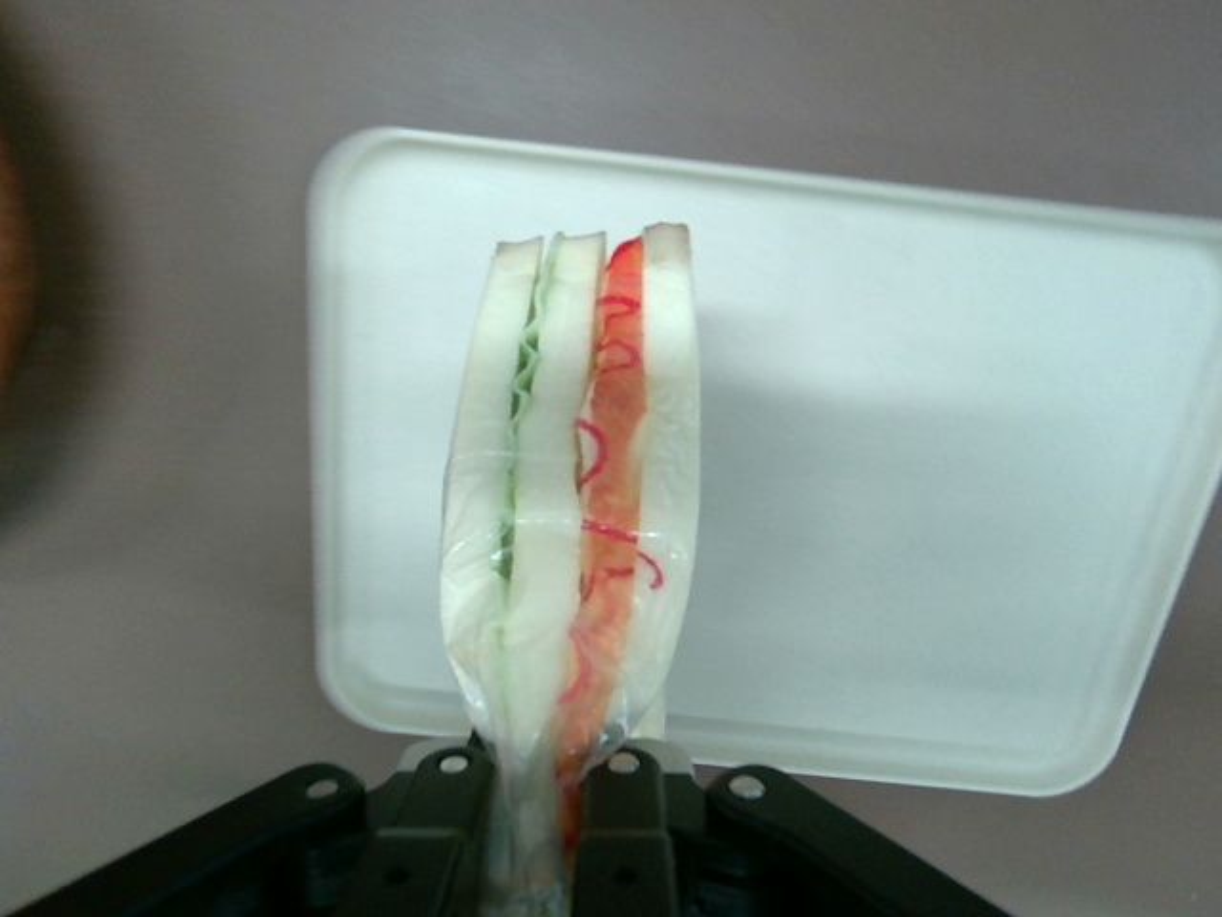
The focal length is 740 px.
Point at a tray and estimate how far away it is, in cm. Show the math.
Pixel: (961, 390)
Opposite edges: (722, 763), (782, 171)
Apparent span = √((782 - 722)² + (763 - 171)²) = 595 px
Real span ≈ 27.2 cm
Depth = focal length × real span / apparent span = 740 × 27.2 / 595 = 33.8 cm
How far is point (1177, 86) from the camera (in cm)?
27.3
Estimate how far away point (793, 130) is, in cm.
28.1
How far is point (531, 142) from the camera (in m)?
0.285
